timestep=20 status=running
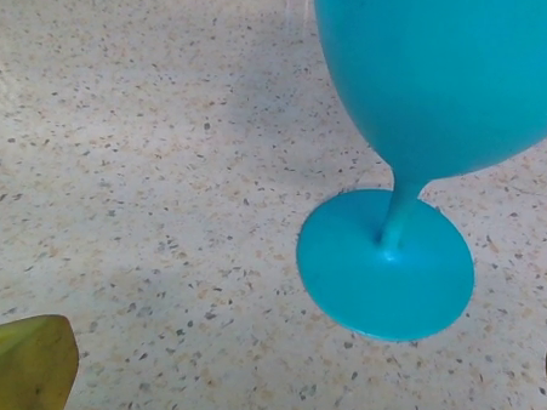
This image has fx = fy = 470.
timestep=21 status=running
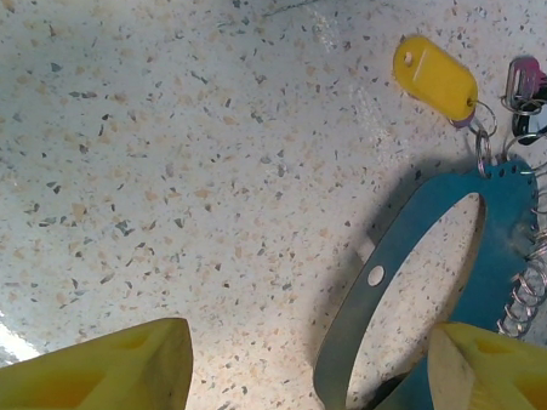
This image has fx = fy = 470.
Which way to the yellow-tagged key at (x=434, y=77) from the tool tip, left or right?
right
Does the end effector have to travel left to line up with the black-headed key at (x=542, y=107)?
no
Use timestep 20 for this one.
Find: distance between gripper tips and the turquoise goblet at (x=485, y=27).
6.8 cm
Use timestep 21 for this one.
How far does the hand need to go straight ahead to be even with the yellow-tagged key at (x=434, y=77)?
12.2 cm
